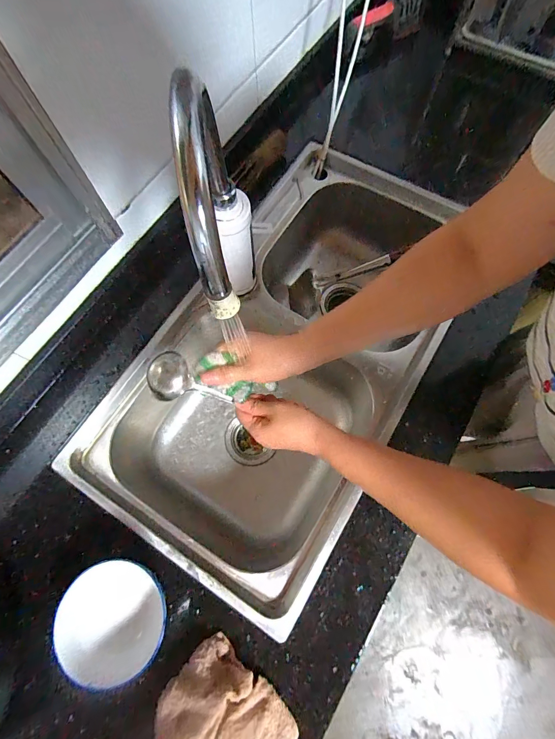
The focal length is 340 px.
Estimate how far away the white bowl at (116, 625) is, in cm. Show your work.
Opposite edges: (108, 560), (108, 690)
Physical size ≈ 15.2 cm
Size in the image = 690 − 560 = 130 px
Distance from the camera = focal length × physical size / size in the image = 340 × 15.2 / 130 = 39.8 cm
